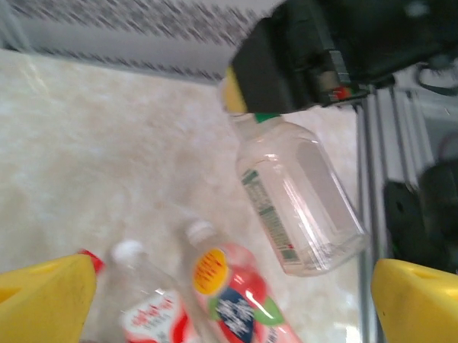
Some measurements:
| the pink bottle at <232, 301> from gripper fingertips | 7.4 in |
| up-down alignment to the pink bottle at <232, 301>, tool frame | down by 6.0 in |
